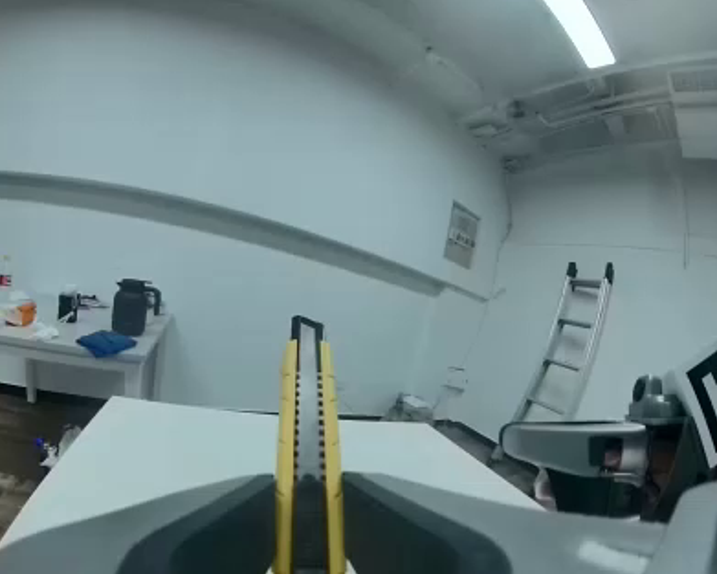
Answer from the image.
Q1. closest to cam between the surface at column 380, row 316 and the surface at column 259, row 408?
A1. the surface at column 259, row 408

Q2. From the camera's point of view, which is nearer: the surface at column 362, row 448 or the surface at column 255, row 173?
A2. the surface at column 362, row 448

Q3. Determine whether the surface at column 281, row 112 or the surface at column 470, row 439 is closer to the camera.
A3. the surface at column 281, row 112

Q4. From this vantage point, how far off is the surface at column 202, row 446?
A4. about 0.35 m

